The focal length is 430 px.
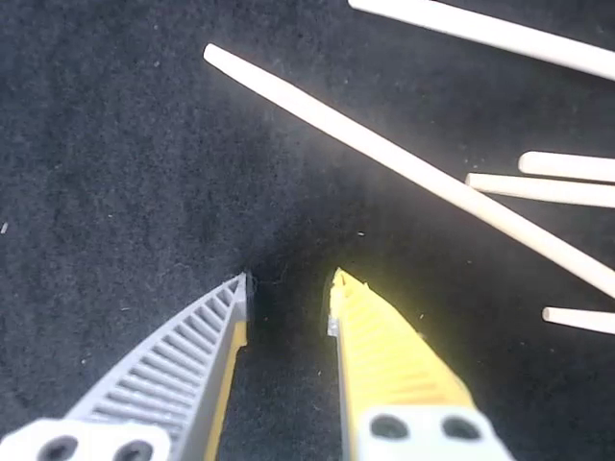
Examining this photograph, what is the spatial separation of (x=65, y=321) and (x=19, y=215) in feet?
0.09

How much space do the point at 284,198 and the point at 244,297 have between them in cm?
2.4

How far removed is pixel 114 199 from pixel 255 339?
0.05 meters

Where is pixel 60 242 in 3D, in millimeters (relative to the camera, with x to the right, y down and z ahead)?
(-58, 3, 101)

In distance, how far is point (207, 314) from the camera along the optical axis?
9.5 centimetres

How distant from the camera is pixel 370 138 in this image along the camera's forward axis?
9.4 centimetres

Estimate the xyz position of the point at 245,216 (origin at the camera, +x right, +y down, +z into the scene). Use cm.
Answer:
(-1.4, -0.3, 9.8)

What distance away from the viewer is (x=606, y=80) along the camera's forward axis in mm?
90

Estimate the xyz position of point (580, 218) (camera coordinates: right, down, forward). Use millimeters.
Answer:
(60, -2, 96)

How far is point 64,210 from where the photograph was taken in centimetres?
10.0

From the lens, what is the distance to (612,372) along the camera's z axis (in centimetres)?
10.4

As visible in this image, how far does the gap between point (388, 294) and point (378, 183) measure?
0.085ft

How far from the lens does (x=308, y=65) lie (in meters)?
0.09

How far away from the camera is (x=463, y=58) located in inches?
3.55

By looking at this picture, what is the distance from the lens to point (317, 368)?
0.11 m

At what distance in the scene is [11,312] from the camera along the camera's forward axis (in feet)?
0.35

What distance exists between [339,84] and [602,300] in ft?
0.25

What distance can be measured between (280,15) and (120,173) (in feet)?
0.16
